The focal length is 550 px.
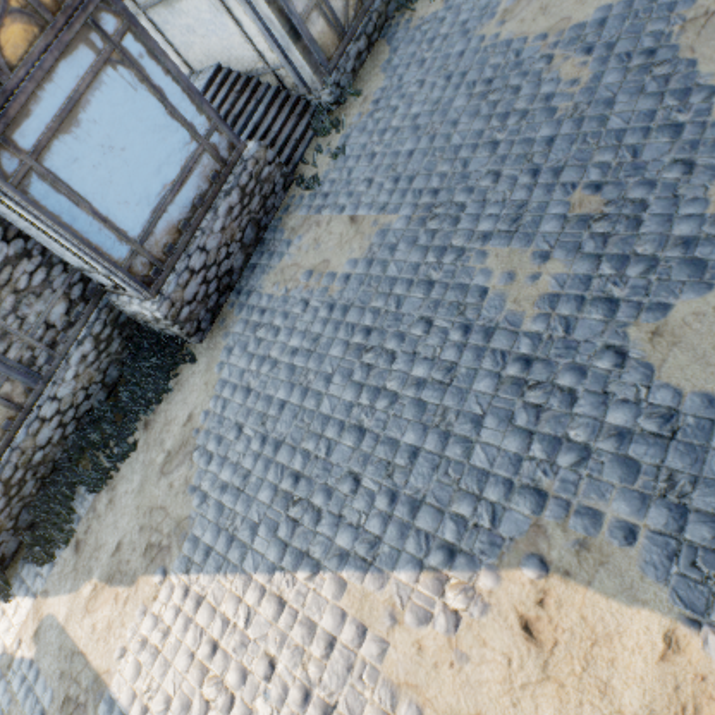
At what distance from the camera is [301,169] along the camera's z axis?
9.51m

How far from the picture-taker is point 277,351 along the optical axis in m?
7.61

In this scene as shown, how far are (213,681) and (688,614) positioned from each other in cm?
437

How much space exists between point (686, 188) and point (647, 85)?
168 cm

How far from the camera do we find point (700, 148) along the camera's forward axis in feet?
19.6

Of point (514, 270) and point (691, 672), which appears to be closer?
point (691, 672)

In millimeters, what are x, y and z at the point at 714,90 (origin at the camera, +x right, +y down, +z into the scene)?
(3667, -2807, 6240)

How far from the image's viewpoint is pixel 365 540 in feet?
18.6

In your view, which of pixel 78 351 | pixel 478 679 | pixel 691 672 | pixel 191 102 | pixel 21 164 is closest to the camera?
pixel 691 672

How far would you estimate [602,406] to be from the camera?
5.22 m

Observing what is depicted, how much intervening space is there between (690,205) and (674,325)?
4.39 ft

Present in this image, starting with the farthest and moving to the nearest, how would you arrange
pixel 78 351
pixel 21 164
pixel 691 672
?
pixel 78 351 → pixel 21 164 → pixel 691 672

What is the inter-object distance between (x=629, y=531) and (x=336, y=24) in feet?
30.1

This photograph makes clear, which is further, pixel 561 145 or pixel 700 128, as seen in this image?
pixel 561 145

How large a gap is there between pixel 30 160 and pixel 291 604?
6.04 m

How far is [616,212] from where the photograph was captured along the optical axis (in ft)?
20.0

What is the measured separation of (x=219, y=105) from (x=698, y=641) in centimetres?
997

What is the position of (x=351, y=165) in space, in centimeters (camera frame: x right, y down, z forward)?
(-14, -308, 881)

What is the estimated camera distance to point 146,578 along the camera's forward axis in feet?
22.3

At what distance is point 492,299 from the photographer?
6314mm

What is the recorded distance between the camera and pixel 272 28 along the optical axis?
347 inches

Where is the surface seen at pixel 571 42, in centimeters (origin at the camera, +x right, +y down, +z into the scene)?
(278, -421, 766)

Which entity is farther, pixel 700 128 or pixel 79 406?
pixel 79 406
